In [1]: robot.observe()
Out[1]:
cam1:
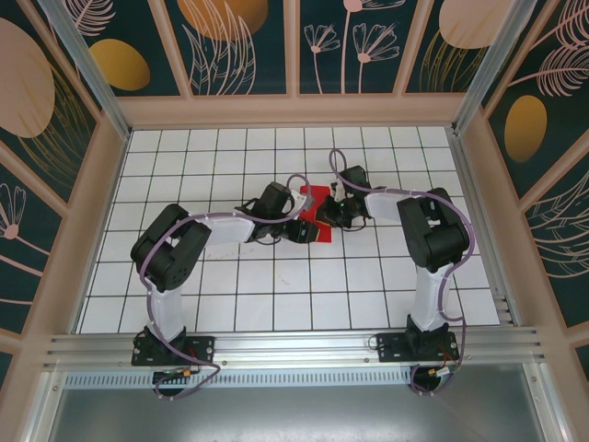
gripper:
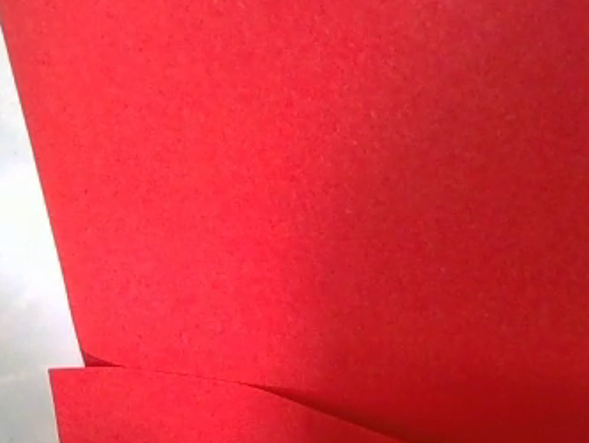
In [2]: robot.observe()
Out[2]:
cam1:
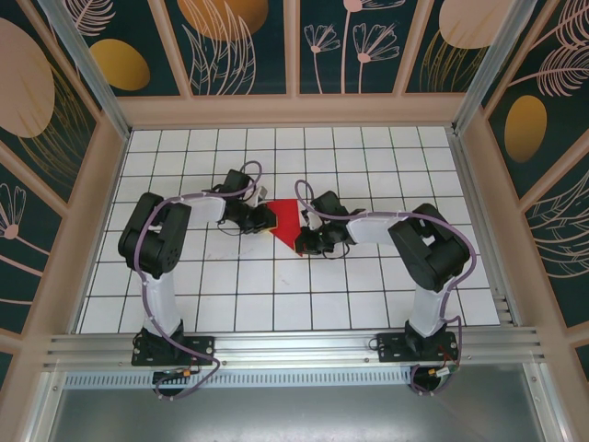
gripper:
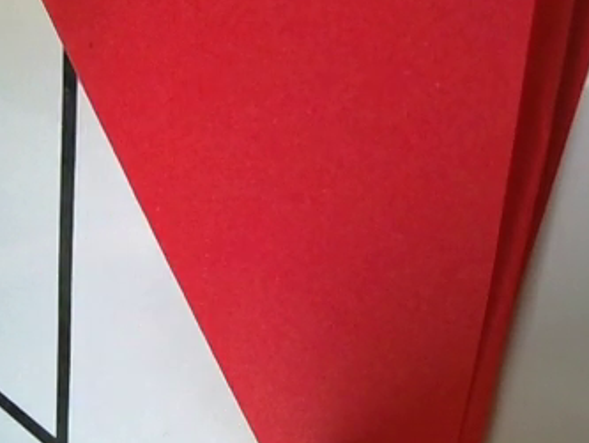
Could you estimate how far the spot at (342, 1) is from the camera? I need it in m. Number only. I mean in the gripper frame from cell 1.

0.072

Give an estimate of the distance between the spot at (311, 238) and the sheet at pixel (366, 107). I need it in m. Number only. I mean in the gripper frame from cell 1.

0.017

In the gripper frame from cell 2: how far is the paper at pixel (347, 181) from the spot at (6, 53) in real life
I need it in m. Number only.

0.074

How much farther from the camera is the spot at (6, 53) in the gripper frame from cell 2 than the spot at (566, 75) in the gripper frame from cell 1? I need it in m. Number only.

0.064

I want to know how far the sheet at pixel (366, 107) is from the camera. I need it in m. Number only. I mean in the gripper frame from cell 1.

0.073

